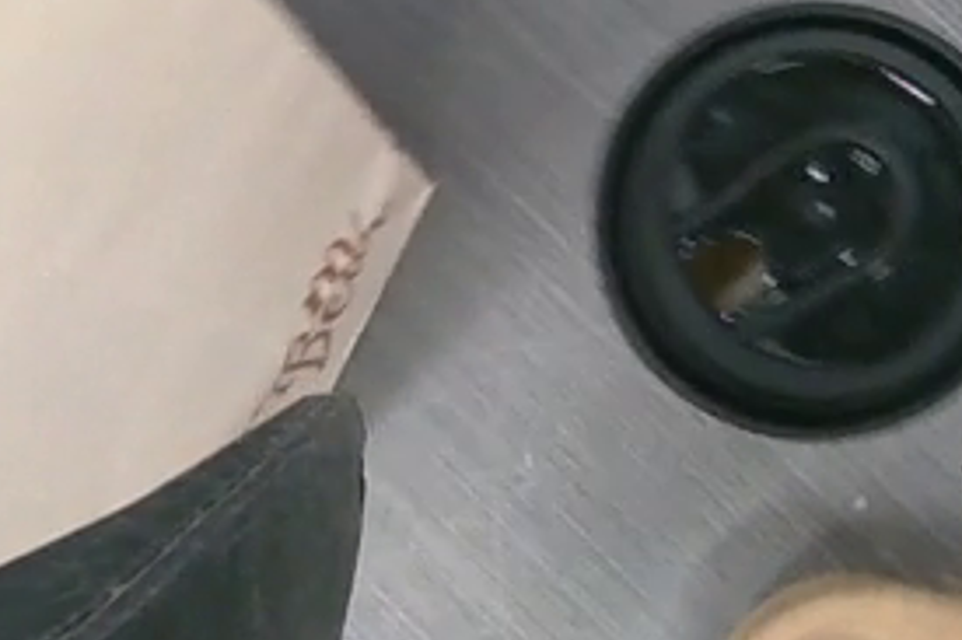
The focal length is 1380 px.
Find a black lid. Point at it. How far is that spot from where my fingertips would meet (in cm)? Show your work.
Where the fingertips would meet: pixel (658, 440), depth ≈ 14.9 cm
Black lid: pixel (813, 180), depth ≈ 26.2 cm
Ahead = object depth − fingertip depth = 26.2 − 14.9 = 11.3 cm
Right of the fingertips ≈ 2.7 cm
Down from the fingertips ≈ -3.6 cm
Total distance = √(ahead² + right² + down²) = √(11.3² + 2.7² + (-3.6)²) = 12.2 cm
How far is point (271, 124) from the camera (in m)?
0.254
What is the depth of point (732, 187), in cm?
26.1
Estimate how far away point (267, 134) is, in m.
0.255
